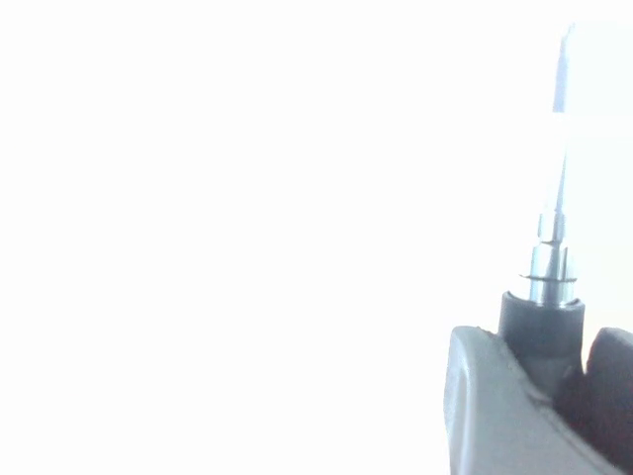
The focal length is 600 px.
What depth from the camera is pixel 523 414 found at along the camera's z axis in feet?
0.274

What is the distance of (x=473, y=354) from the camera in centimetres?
10.2

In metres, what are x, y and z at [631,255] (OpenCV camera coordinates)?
(0.237, 0.004, 0.450)

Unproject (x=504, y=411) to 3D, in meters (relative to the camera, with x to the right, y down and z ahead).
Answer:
(0.027, 0.022, 0.084)

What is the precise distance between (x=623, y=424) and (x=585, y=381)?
0.012 meters

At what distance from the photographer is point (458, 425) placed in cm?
10.5

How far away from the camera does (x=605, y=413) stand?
104mm

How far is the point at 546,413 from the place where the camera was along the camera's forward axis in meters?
0.085

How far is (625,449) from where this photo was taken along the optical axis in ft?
0.324

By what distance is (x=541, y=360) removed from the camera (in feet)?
0.390

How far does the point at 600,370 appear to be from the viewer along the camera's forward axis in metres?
0.104

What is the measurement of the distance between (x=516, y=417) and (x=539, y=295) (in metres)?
0.044

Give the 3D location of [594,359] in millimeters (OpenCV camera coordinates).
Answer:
(49, 19, 106)

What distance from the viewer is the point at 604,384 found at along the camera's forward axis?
0.339ft
